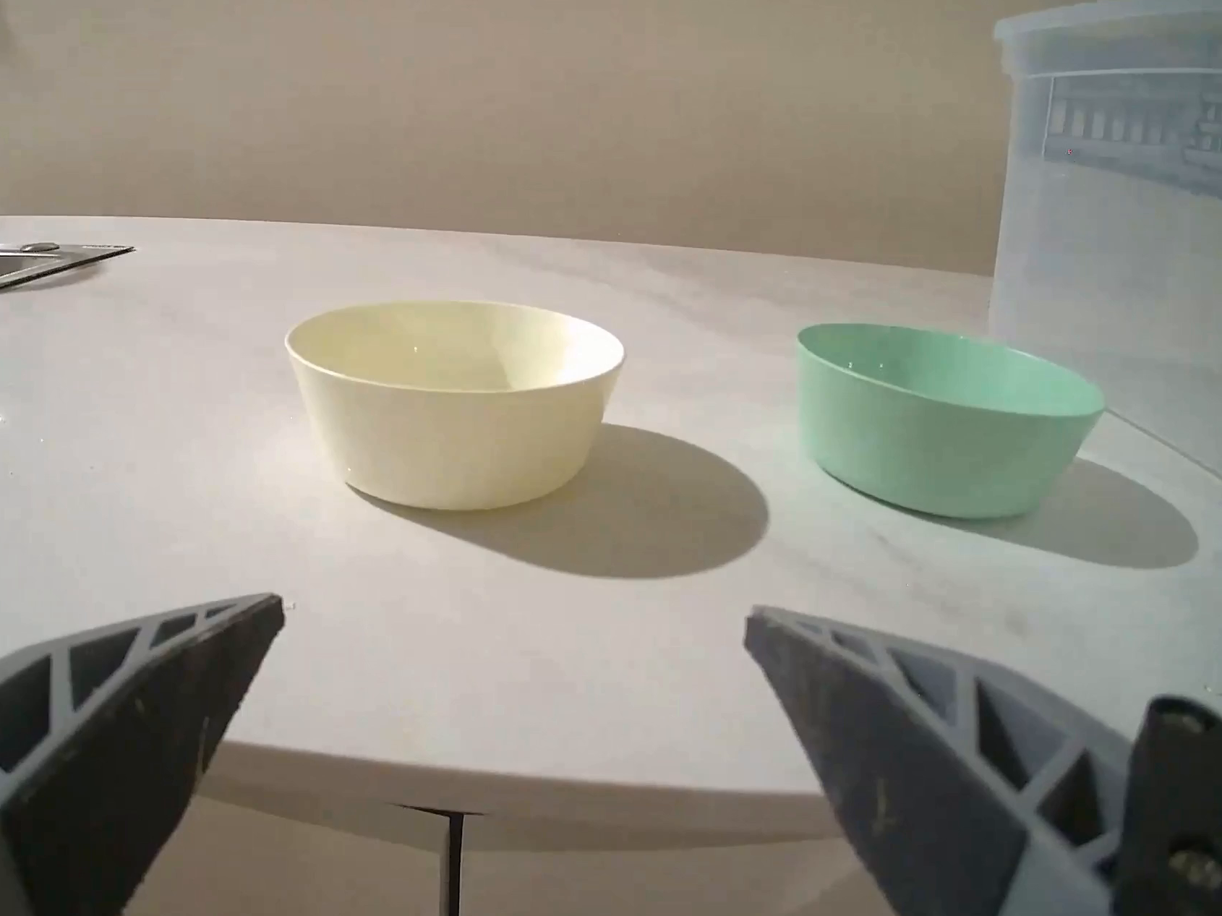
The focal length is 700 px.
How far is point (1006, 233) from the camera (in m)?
0.47
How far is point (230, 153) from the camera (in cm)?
113.6
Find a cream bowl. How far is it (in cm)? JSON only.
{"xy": [454, 398], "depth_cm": 19.7}
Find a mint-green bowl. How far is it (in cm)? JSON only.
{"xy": [943, 428], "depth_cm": 22.0}
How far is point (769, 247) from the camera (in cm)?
117.4
